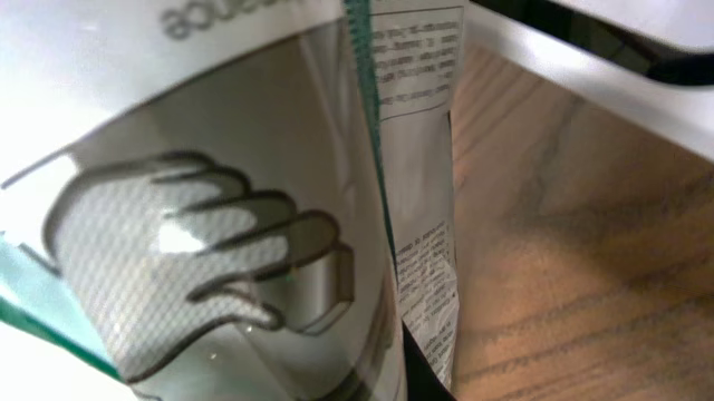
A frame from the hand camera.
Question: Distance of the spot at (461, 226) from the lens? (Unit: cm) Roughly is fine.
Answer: approximately 19 centimeters

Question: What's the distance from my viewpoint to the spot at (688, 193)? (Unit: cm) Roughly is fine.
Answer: approximately 12 centimeters

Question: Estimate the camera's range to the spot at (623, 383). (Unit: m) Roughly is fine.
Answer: approximately 0.13 meters

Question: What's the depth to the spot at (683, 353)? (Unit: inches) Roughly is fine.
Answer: approximately 5 inches

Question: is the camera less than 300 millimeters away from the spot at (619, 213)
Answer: yes

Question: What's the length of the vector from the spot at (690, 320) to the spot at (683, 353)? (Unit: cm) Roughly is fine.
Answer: approximately 1 centimeter

